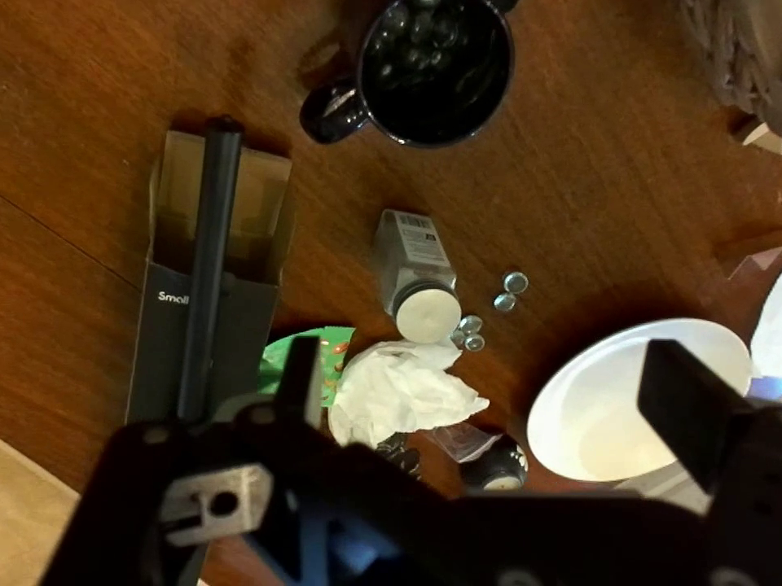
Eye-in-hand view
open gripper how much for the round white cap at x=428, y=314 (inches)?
about 1.6 inches

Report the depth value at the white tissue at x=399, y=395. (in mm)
about 532 millimeters

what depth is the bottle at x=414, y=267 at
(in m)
about 0.387 meters

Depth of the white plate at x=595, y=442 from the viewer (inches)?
about 24.3 inches

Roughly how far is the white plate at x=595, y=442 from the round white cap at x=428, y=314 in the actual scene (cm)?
about 33.9 centimeters

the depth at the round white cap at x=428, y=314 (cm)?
about 37.8 centimeters

